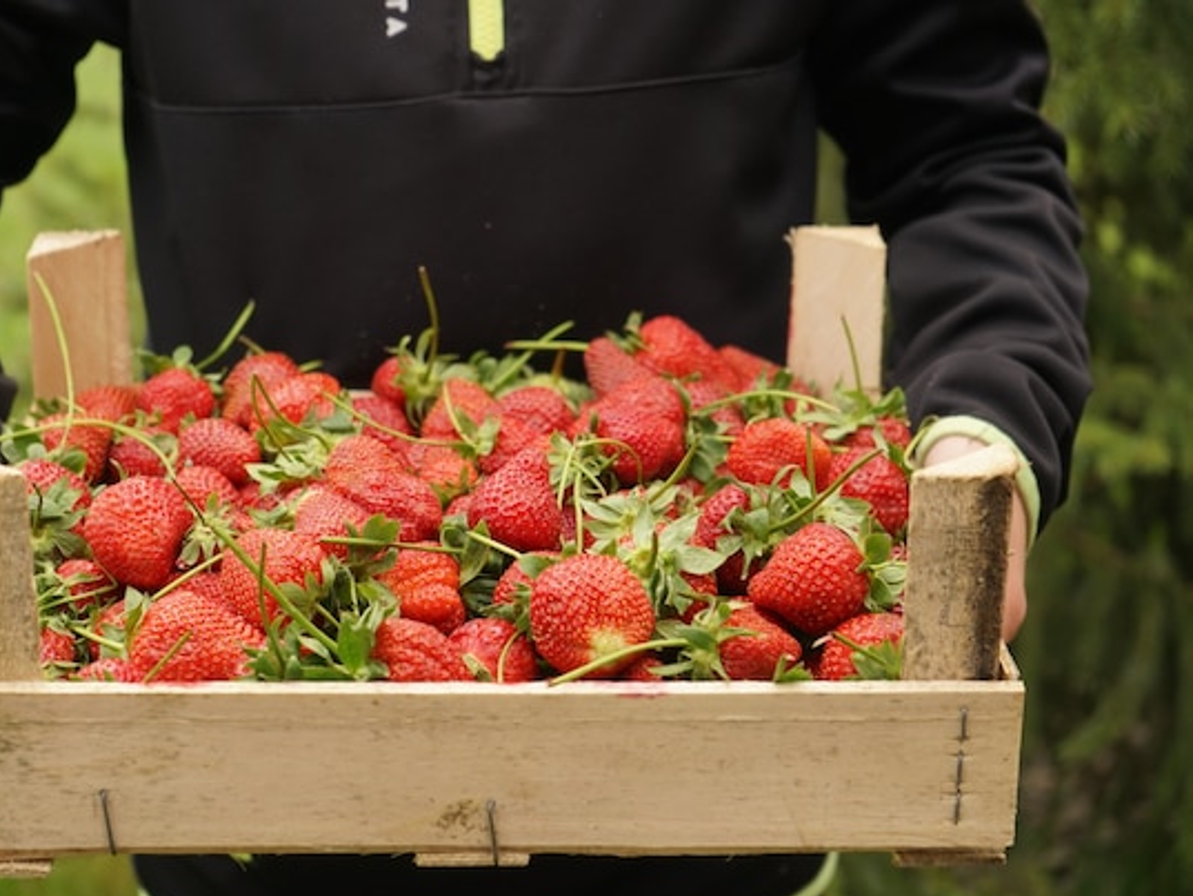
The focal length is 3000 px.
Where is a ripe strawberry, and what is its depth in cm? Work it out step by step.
Location: (189, 641)
Endpoints: (132, 641), (263, 641)
Size in the image = 263 − 132 = 131 px
Actual size ≈ 4.8 cm
Depth = focal length × actual size ÷ size in the image = 3000 × 4.8 ÷ 131 = 109.9 cm
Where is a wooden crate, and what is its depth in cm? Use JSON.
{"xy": [467, 737], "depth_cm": 106.7}
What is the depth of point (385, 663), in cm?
109.9
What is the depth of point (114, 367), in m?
1.411
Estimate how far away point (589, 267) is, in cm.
142.8
